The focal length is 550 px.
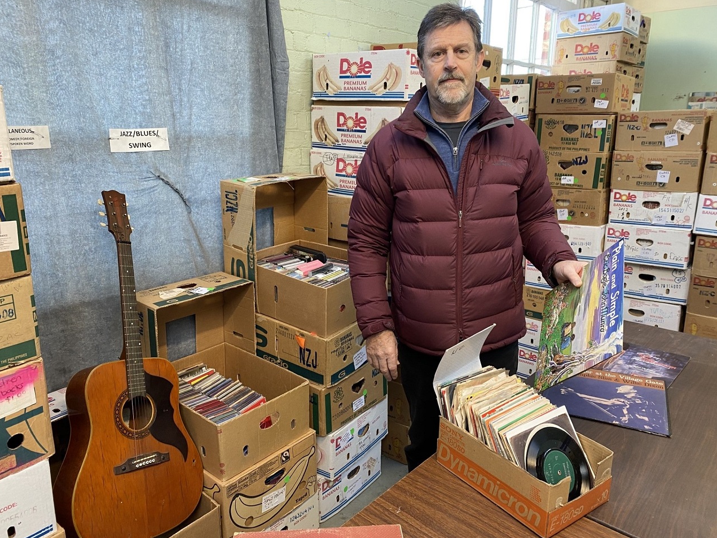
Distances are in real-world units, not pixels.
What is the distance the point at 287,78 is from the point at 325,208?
591mm

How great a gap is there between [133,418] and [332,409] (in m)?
0.79

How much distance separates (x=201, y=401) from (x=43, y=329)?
0.56 m

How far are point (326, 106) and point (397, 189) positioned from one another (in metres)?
1.19

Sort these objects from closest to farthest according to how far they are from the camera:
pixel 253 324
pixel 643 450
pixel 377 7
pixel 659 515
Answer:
1. pixel 659 515
2. pixel 643 450
3. pixel 253 324
4. pixel 377 7

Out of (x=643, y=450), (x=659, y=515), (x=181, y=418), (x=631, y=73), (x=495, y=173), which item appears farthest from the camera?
(x=631, y=73)

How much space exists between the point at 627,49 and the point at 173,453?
4346 millimetres

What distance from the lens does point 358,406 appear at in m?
2.29

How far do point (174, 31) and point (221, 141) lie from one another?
17.0 inches

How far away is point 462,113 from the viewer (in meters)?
1.53

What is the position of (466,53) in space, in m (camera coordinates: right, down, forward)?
(0.29, -0.58, 1.47)

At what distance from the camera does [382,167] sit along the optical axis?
155cm

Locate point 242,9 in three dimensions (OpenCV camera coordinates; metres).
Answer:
(-0.47, -1.05, 2.20)

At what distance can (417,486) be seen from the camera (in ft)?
3.53

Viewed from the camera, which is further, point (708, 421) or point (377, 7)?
point (377, 7)

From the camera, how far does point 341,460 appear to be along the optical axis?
2.24 m

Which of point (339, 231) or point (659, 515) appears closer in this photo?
point (659, 515)

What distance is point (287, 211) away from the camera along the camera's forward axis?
254cm

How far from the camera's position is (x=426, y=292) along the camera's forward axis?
4.97 feet

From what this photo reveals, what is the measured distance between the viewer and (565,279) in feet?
4.48

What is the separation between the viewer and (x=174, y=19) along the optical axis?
199 cm

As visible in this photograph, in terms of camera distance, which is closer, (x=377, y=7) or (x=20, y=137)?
(x=20, y=137)

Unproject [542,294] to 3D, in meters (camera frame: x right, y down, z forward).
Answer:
(1.09, 0.15, 3.21)
